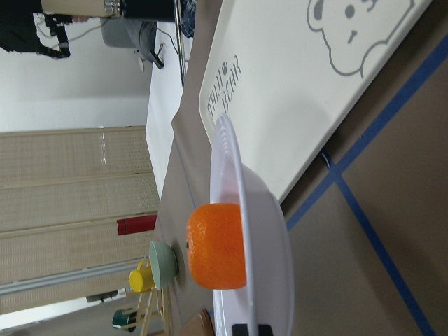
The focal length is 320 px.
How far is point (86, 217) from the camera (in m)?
2.016
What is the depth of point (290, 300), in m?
0.156
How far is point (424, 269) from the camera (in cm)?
21.7
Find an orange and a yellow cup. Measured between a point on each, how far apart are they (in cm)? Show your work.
Orange: at (215, 245), depth ≈ 18.0 cm
Yellow cup: at (141, 276), depth ≈ 99.6 cm
Offset in the image plane ≈ 38.8 cm
Depth offset = 99.6 − 18.0 = 81.6 cm
Distance = √(offset in the image plane² + depth offset²) = √(38.8² + 81.6²) = 90.4 cm
